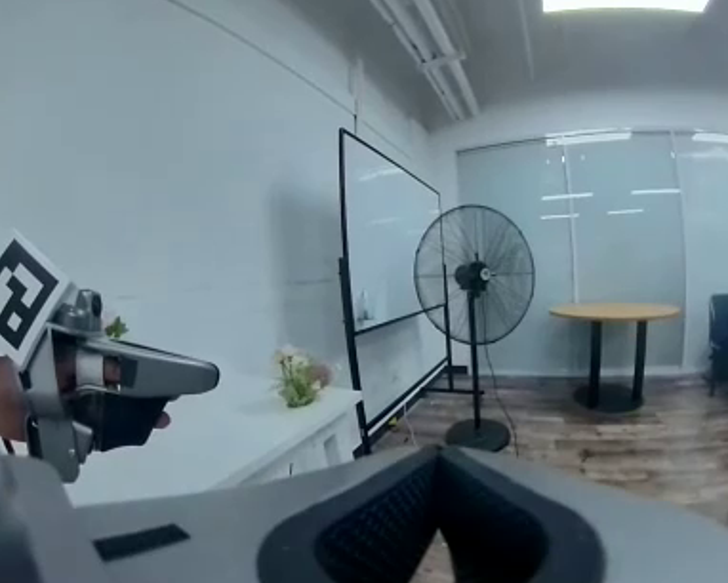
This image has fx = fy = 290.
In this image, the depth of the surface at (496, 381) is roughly 2.47 m.
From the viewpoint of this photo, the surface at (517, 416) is 1.74 m away.
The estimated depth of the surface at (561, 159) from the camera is 2.19 m.
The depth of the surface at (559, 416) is 1.59 m.
